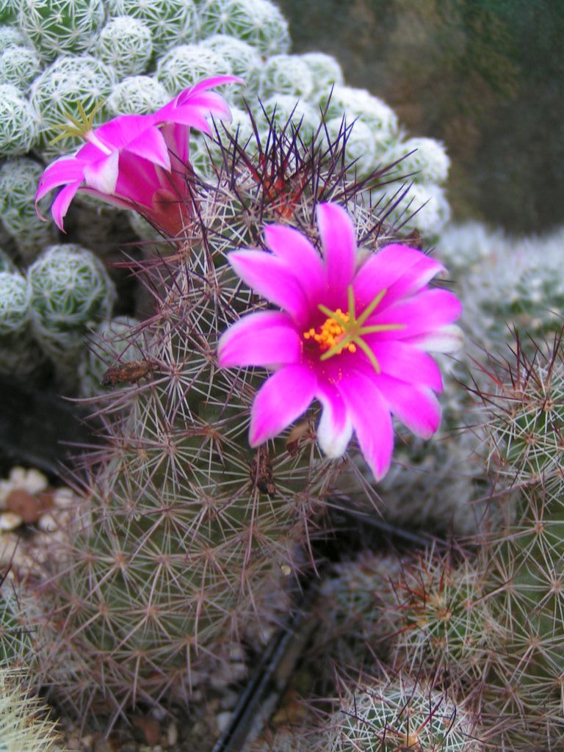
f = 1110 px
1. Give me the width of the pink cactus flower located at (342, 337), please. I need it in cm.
3.6
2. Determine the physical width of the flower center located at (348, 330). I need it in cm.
1.4
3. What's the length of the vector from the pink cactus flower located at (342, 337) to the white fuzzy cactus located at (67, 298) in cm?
9.7
